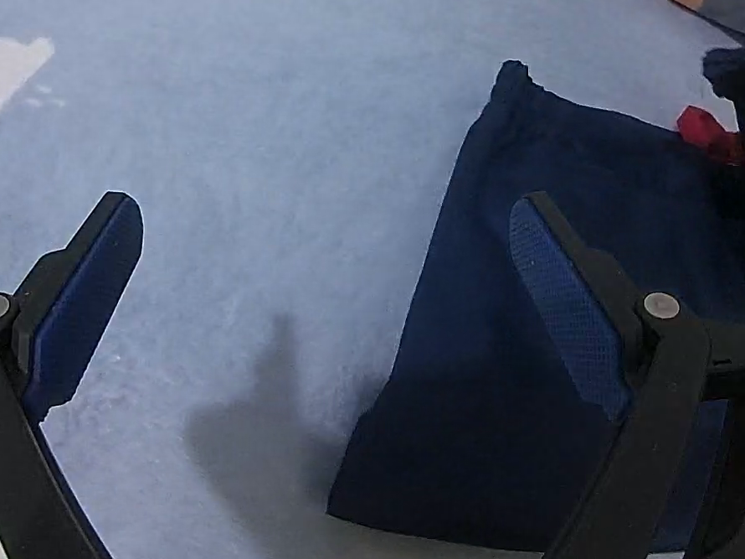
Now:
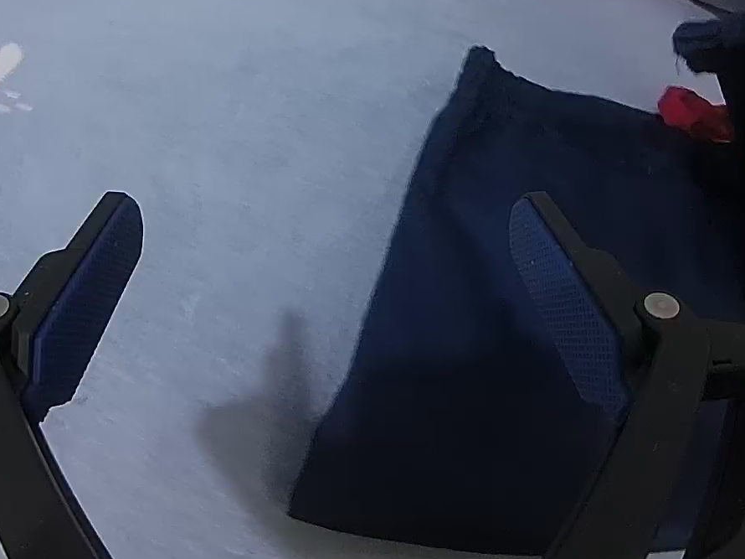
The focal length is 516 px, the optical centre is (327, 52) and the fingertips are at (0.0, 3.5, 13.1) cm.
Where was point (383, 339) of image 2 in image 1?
[421, 343]
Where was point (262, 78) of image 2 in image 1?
[301, 85]
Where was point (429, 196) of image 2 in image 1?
[464, 207]
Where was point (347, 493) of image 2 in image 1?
[386, 492]
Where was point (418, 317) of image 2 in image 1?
[454, 322]
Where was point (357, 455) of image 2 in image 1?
[395, 455]
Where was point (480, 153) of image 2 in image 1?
[513, 166]
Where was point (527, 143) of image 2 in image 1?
[557, 157]
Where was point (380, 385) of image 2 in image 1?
[419, 388]
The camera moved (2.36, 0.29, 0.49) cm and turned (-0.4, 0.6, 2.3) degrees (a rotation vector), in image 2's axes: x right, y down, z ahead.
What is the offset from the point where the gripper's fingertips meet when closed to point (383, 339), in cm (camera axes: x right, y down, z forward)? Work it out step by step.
Same point in image 1: (421, 343)
Lens distortion: too large to triangulate
Depth by eye ≈ 21.6 cm
Right of the camera ≈ 2.7 cm
Down from the camera ≈ 13.5 cm
From the fingertips = (right, down, depth) - fingertips = (2.7, 13.5, 21.6) - (0.0, 3.5, 13.1) = (2.7, 10.0, 8.5) cm
Would the fingertips close on that exact spot? no
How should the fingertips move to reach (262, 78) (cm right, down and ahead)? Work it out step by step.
Same point in image 1: (301, 85)
Lens distortion: small
Without the rotation = (301, 85) rotated by (0.4, -0.6, -2.3) degrees = (297, 83)
Disparity in x = 297 - 262 = 35 px
Pixels from centre = 297 - 327 = -30 px
Depth = (focal length × move right - pixels from centre × move ahead) / disparity = (516 × 2.36 - (-30) × 0.49) / 35 = (1217.76 - (-14.7)) / 35 = 1232.46 / 35 = 35.2 cm
Right of the camera = (x - centre x) × depth / focal length = (262 - 327) × 35.2 / 516 = -4.4 cm
Down from the camera = (y - centre y) × depth / focal length = (78 - 52) × 35.2 / 516 = 1.8 cm
From the fingertips = (right, down, depth) - fingertips = (-4.4, 1.8, 35.2) - (0.0, 3.5, 13.1) = (-4.4, -1.7, 22.1) cm
Would the fingertips close on that exact spot? no
